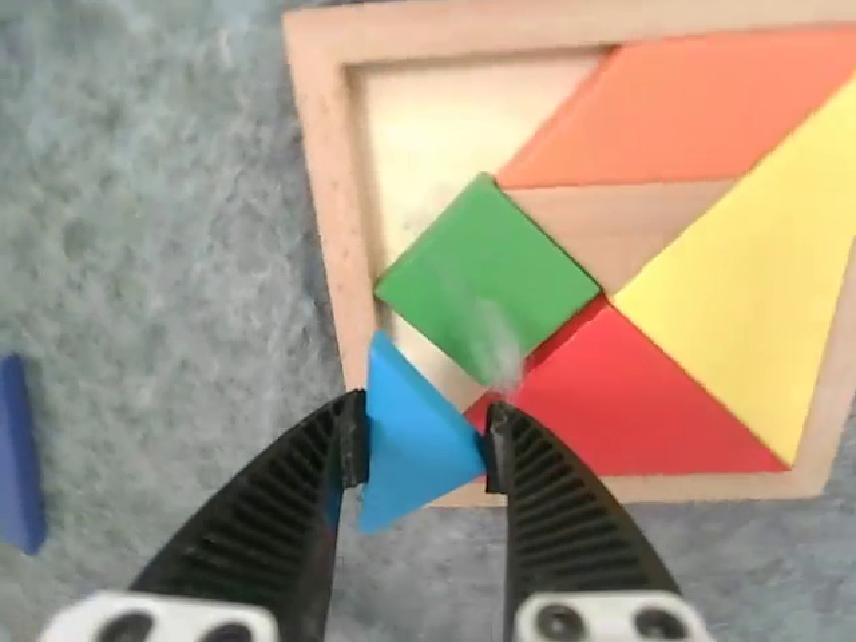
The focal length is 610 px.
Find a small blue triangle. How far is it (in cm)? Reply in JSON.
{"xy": [408, 448], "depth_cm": 12.5}
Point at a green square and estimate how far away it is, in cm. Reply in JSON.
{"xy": [484, 281], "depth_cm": 13.6}
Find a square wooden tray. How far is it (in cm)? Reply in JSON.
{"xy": [323, 175], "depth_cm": 12.8}
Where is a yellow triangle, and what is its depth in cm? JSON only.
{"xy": [763, 296], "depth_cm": 13.7}
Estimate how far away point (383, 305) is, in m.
0.14
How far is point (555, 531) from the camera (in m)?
0.09
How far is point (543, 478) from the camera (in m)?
0.10
